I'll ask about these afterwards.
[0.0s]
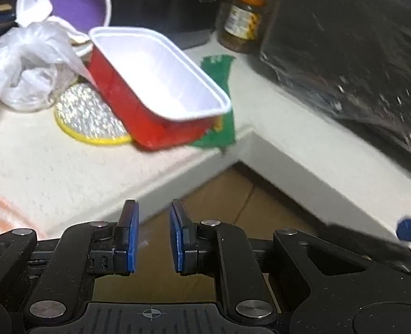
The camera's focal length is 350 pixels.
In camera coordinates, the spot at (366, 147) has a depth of 52.0 centimeters.
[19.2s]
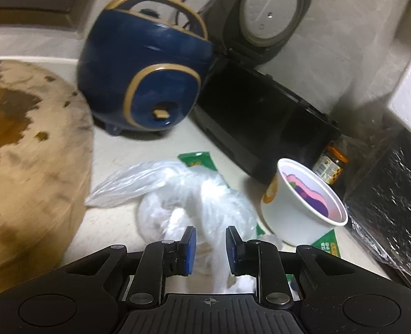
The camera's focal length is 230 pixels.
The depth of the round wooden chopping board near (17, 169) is 14.4 centimeters.
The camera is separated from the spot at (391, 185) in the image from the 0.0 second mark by 46.0 centimeters.
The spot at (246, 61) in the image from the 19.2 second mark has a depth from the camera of 54.9 centimeters.
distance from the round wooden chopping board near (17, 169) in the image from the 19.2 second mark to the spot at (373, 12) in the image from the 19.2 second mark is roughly 83.5 centimeters
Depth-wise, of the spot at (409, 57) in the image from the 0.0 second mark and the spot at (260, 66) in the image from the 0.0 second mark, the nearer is the spot at (409, 57) in the image from the 0.0 second mark.
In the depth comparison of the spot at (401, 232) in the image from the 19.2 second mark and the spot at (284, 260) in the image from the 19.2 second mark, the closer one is the spot at (284, 260) in the image from the 19.2 second mark.
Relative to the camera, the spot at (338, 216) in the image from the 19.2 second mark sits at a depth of 31.6 centimeters.
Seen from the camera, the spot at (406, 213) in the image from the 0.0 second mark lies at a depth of 41.8 centimeters.
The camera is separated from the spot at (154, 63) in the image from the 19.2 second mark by 26.3 centimeters.
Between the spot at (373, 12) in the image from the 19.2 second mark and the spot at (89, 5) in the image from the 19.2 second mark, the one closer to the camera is the spot at (89, 5) in the image from the 19.2 second mark.
